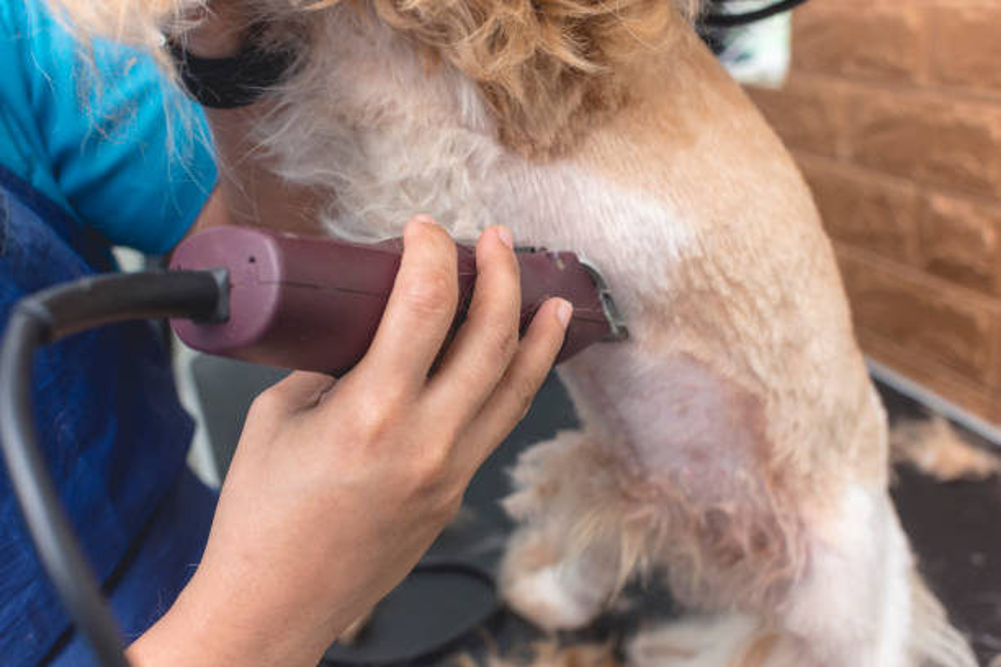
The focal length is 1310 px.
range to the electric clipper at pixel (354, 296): 21 in
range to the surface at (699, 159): 25 in
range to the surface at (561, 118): 24 in
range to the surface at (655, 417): 28 in
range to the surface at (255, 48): 23 in
